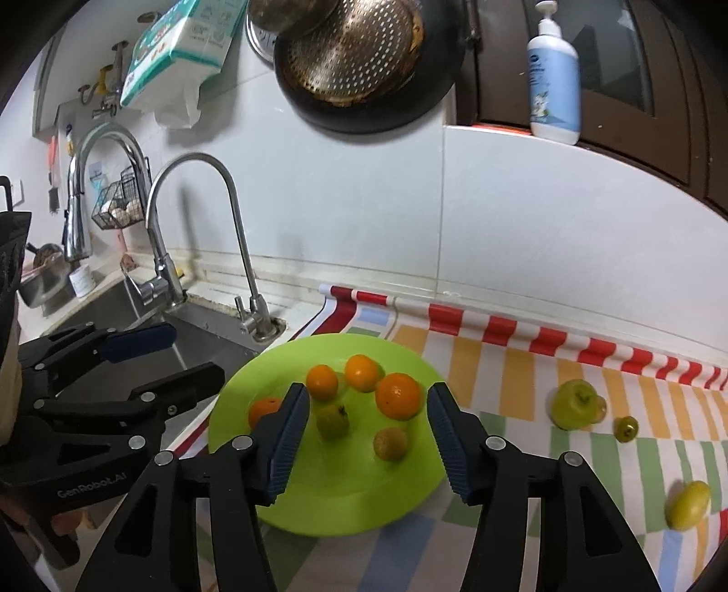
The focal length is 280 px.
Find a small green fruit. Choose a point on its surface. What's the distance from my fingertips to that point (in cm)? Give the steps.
Where the fingertips would meet: at (370, 391), depth ~ 12.9 cm
Small green fruit: at (332, 420), depth ~ 21.3 cm
Forward = object depth - fingertip depth = 21.3 - 12.9 = 8.4 cm
Right of the fingertips ~ -3.0 cm
Down from the fingertips ~ 4.9 cm
Straight-line distance = sqrt(forward**2 + right**2 + down**2) = sqrt(8.4**2 + (-3.0)**2 + 4.9**2) = 10.2 cm
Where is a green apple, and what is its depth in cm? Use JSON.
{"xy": [574, 405], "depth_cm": 18.8}
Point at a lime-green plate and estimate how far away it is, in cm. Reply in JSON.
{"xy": [342, 490], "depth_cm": 17.8}
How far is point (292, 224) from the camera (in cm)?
38.5
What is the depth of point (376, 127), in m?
0.256
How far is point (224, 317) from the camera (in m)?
0.425
